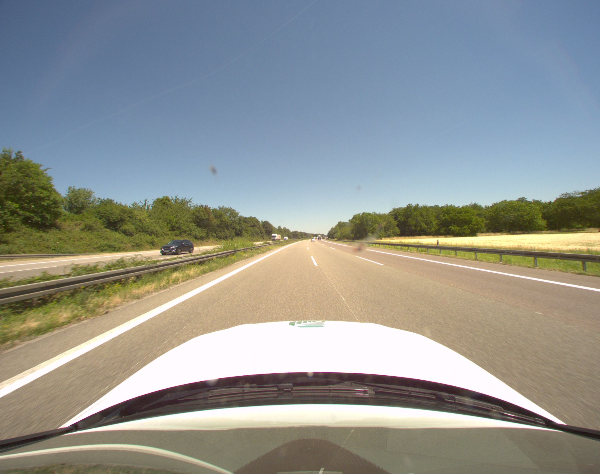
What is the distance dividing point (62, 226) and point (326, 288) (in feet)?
123

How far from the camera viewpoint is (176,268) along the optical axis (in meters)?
10.0

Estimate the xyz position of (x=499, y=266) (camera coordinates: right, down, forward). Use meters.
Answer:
(10.09, 1.58, 11.58)

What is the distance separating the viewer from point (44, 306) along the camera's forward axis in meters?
4.85

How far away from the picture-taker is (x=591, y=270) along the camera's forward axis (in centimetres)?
1066

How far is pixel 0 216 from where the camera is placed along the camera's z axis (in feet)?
70.5

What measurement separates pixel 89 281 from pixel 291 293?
523cm

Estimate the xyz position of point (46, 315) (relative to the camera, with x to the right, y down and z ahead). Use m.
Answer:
(-4.95, 1.51, 4.32)

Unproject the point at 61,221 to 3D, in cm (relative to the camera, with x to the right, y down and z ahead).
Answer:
(-3198, -181, 2957)

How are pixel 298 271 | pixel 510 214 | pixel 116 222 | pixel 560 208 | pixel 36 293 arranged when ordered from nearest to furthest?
pixel 36 293 → pixel 298 271 → pixel 116 222 → pixel 560 208 → pixel 510 214

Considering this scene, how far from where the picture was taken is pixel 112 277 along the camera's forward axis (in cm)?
656

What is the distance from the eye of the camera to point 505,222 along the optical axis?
79987mm

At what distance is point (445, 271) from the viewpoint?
396 inches

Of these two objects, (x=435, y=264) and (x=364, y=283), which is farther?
(x=435, y=264)

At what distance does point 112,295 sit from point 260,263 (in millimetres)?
8521

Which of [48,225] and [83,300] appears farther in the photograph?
[48,225]

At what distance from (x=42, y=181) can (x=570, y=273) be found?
44417 millimetres

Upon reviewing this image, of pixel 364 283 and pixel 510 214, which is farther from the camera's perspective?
pixel 510 214

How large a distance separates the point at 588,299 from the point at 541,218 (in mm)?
99510

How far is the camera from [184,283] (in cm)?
793

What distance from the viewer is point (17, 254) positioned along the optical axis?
21.1 m

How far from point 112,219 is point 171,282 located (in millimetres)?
36881

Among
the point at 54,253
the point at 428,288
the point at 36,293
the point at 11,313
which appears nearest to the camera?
the point at 11,313
